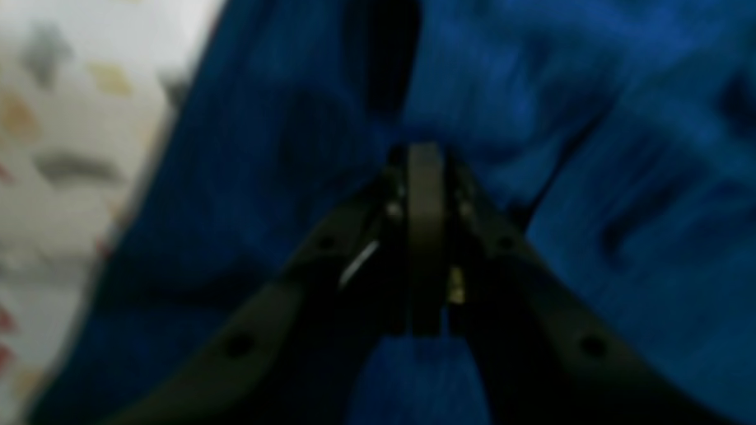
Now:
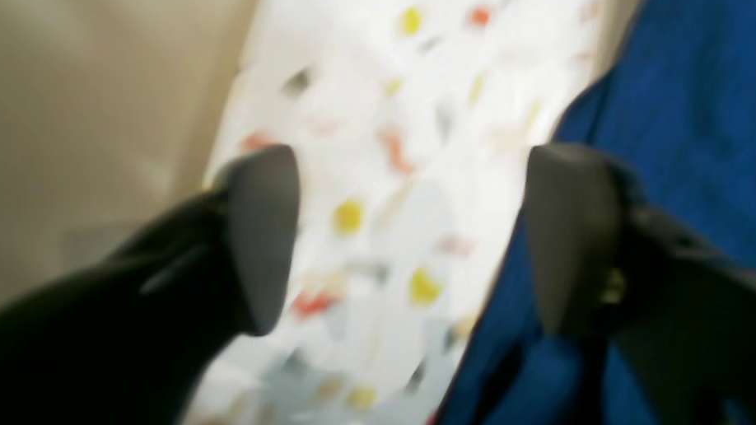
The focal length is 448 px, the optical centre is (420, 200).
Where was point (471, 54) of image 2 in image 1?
out of view
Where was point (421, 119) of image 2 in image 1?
out of view
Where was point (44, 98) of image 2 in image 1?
out of view
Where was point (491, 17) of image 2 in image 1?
out of view
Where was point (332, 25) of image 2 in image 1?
out of view
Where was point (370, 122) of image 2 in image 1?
out of view
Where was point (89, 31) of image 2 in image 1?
out of view
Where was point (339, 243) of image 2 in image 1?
out of view
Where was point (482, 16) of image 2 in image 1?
out of view
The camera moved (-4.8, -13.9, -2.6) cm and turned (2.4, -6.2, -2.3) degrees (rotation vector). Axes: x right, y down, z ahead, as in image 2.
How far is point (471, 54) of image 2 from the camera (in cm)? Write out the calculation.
Match in image 1: out of view, so can't triangulate
Depth ≈ 16.3 cm
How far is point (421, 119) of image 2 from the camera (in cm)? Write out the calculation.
Match in image 1: out of view, so can't triangulate
Depth ≈ 16.1 cm
